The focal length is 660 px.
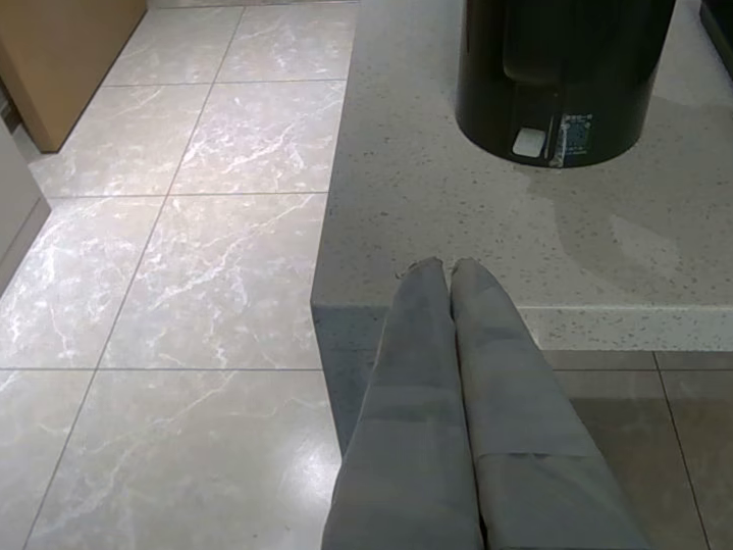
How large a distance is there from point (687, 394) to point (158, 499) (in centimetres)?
106.4

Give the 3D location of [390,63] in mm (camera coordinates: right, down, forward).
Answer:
(21, -175, 564)

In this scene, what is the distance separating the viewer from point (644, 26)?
1.282ft

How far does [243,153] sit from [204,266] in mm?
517

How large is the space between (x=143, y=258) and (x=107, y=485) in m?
0.660

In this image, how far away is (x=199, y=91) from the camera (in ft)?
7.836

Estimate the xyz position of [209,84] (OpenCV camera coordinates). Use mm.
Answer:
(-555, -675, 2420)

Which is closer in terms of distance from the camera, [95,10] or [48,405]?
[48,405]

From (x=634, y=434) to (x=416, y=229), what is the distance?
41.30 inches

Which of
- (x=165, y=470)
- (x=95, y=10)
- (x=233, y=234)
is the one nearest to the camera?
(x=165, y=470)

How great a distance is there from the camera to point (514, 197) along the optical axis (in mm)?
434

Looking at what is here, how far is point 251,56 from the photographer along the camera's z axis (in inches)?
100.66

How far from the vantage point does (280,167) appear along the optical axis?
78.86 inches

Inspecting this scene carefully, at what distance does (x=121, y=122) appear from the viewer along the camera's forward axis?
89.37 inches

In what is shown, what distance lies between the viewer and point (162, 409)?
54.12 inches

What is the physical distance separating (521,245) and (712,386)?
44.90 inches

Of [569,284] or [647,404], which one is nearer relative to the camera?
[569,284]

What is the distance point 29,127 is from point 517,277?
6.907ft

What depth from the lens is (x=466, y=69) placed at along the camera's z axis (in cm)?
45.4

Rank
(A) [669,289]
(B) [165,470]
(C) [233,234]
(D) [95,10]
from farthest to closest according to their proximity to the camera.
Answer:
(D) [95,10], (C) [233,234], (B) [165,470], (A) [669,289]

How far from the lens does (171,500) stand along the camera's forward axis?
3.997ft

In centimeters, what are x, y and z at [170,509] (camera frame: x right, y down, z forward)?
(-35.9, 43.2, 120.5)

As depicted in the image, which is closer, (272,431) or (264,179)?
(272,431)
